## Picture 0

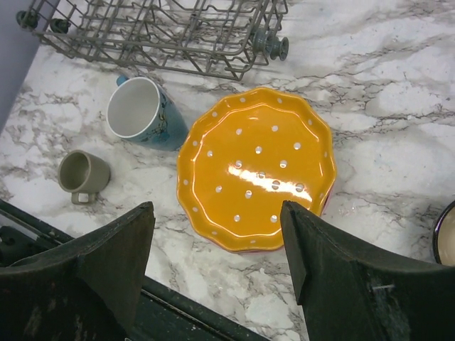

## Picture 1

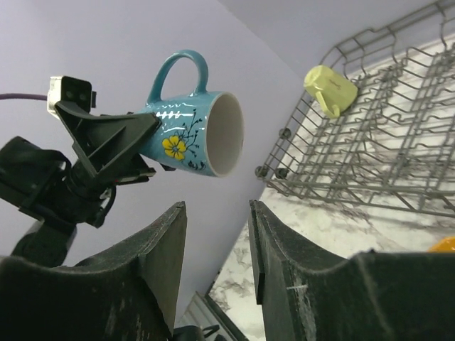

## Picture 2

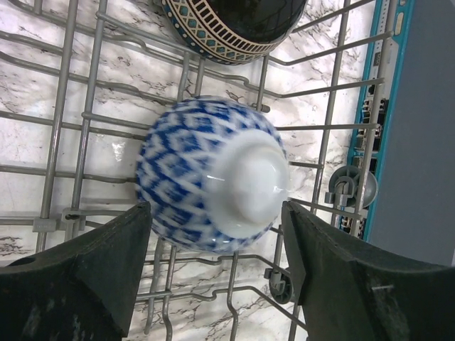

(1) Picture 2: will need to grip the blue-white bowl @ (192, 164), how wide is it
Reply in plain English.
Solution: Around 8.5 cm across.
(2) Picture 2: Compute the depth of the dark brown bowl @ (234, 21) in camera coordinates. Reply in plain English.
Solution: Estimated at 16.4 cm.
